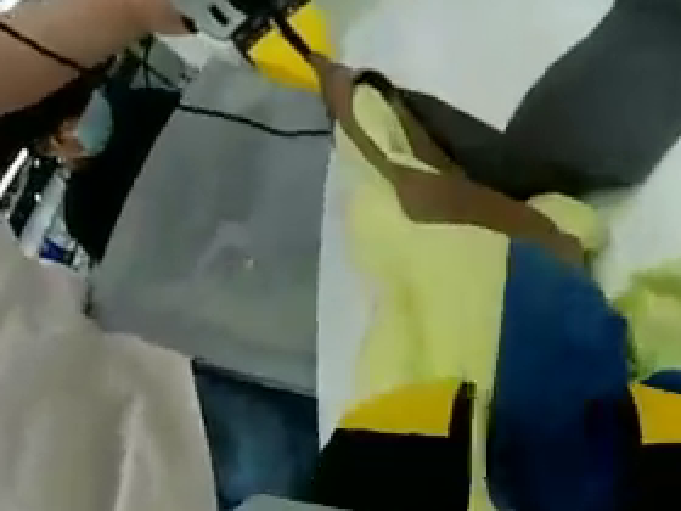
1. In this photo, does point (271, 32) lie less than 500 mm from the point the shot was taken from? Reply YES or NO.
YES
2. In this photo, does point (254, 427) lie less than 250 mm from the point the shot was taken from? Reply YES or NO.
NO
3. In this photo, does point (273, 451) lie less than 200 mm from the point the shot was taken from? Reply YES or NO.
NO
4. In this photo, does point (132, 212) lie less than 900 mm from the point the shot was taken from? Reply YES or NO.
YES
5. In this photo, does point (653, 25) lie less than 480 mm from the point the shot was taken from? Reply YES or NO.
YES
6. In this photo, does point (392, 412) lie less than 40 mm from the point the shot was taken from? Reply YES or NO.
NO
